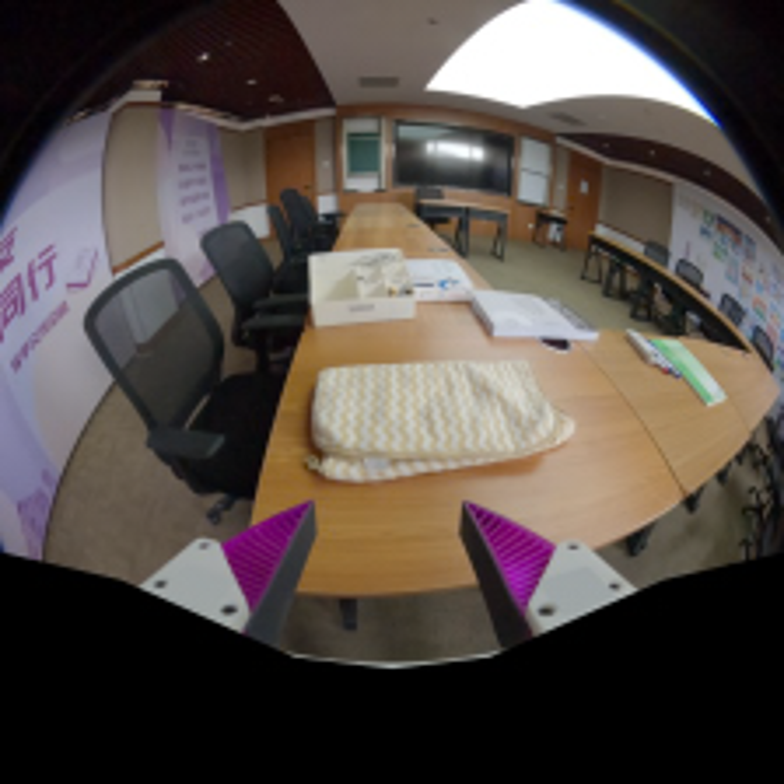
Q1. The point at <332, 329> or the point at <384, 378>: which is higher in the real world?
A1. The point at <384, 378> is higher.

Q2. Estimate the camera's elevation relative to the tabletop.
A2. It's 29.2 centimeters up.

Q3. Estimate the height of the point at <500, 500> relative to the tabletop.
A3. Its height is 0.0 centimeters.

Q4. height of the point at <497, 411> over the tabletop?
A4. It's 2.7 centimeters up.

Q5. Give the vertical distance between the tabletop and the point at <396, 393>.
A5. It's 2.5 centimeters up.

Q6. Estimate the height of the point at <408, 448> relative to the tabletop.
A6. It's 2.6 centimeters up.

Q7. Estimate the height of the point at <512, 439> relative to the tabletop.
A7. Its height is 2.5 centimeters.

